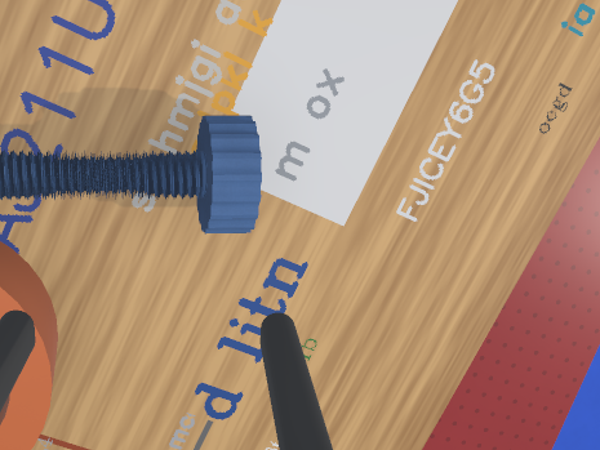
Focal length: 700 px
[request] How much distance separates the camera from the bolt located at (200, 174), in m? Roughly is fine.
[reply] 0.28
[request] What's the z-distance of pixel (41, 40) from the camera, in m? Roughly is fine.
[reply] 0.28
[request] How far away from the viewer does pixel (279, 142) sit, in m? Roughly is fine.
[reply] 0.31
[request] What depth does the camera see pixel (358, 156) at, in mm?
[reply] 326
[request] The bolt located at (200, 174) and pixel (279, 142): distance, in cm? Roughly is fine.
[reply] 5
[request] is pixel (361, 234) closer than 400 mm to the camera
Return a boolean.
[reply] true
